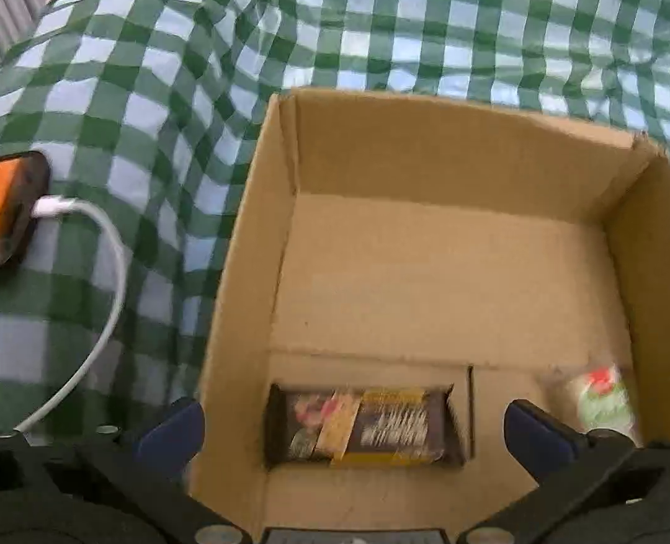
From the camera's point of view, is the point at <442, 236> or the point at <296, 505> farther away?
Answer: point at <442, 236>
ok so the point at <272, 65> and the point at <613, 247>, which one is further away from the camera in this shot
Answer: point at <272, 65>
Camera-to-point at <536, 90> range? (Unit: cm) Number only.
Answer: 46.9
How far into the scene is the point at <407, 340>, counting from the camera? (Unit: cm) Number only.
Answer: 30.1
